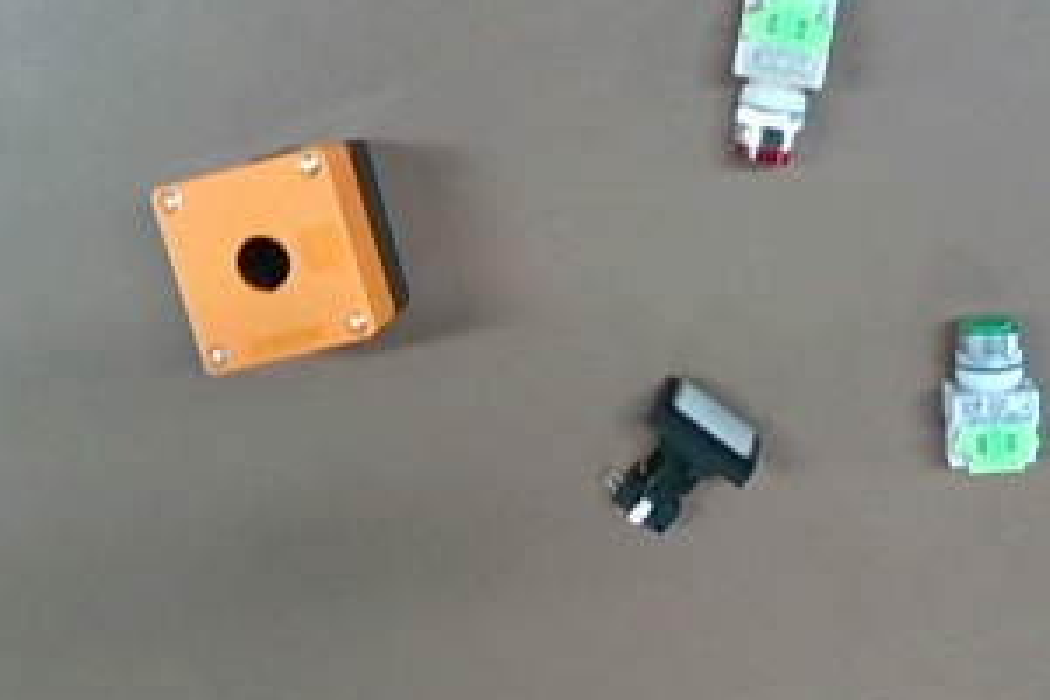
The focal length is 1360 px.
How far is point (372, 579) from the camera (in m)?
0.617
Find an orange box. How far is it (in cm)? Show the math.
Location: (285, 250)
Endpoints: (181, 285), (390, 227)
Span in pixels = sqrt((390 - 181)^2 + (285 - 227)^2) = 217 px
Actual span: about 8.5 cm
Distance from the camera = focal length * actual span / span in pixels = 1360 * 8.5 / 217 = 53.3 cm
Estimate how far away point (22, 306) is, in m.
0.596
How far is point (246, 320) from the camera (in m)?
0.529
